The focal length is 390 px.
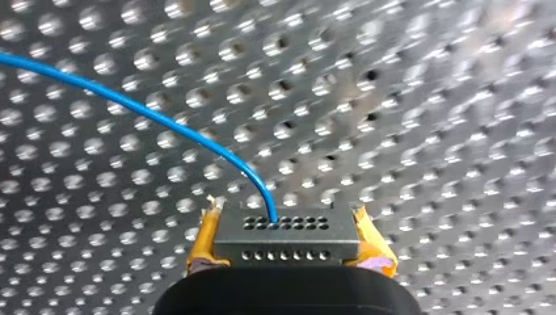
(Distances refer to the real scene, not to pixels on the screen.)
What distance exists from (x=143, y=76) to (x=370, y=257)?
13.5 centimetres

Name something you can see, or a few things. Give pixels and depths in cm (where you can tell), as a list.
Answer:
- grey multi-pin connector [286,226]: 12.0 cm
- blue cable [164,121]

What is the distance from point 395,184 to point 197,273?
140mm

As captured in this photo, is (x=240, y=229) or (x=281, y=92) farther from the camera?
(x=281, y=92)

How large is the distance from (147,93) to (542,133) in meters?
0.18

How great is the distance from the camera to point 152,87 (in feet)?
0.62

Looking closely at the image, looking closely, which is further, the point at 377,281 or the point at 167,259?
the point at 167,259

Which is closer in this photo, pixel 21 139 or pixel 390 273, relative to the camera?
pixel 390 273

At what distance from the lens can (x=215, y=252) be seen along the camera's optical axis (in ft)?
0.37

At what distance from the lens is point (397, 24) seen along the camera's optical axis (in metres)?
0.16

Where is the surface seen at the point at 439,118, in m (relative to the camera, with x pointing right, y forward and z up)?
(0.074, 0.183, 0.023)

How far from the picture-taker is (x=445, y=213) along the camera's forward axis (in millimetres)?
207

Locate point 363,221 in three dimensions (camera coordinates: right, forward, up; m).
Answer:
(0.027, 0.125, -0.017)

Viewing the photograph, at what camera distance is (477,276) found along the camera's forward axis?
0.743 ft

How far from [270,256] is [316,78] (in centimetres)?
9.5

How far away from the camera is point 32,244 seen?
0.25 metres

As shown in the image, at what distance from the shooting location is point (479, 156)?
0.623 feet

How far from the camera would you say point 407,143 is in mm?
190
